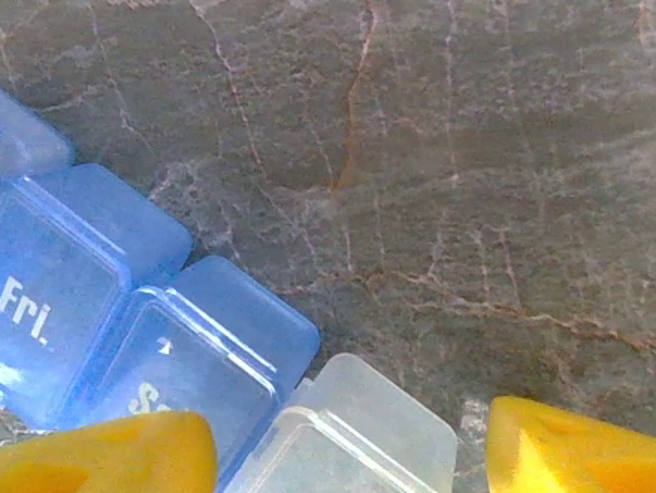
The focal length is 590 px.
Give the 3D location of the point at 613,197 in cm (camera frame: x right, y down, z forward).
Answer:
(4.2, -0.7, 8.5)

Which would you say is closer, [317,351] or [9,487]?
[9,487]

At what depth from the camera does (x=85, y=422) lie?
9.6cm

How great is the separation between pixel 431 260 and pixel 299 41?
4.1 centimetres

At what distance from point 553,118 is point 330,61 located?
0.035 m

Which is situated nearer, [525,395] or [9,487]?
[9,487]

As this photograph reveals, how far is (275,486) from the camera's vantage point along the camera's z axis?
8.8 centimetres

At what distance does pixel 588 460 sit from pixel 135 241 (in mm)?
71

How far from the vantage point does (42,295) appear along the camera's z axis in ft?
0.302

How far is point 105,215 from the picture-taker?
0.095 meters

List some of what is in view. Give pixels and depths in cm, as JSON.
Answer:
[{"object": "pill box", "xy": [48, 287], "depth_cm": 9.1}]

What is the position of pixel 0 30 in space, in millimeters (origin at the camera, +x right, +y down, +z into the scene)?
(-62, -41, 109)

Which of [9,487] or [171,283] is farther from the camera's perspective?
[171,283]

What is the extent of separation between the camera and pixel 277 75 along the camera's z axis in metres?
0.095

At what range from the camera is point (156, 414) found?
0.085 metres

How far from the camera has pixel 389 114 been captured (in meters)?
0.091

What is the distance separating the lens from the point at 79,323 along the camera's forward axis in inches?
3.58

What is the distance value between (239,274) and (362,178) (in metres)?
0.028
